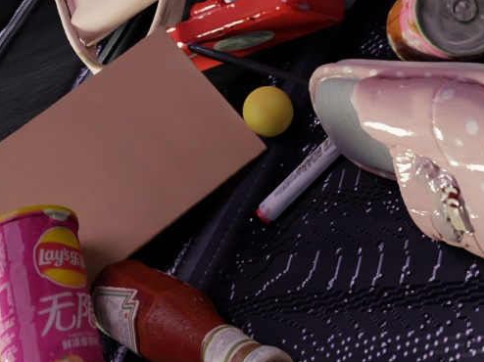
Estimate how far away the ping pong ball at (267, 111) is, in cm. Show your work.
Opposite edges: (241, 111), (293, 111)
Real size ~ 4.1 cm
Size in pixels = 293 - 241 = 52 px
Focal length ~ 900 px
Distance from the camera = focal length * real size / size in pixels = 900 * 4.1 / 52 = 71.0 cm
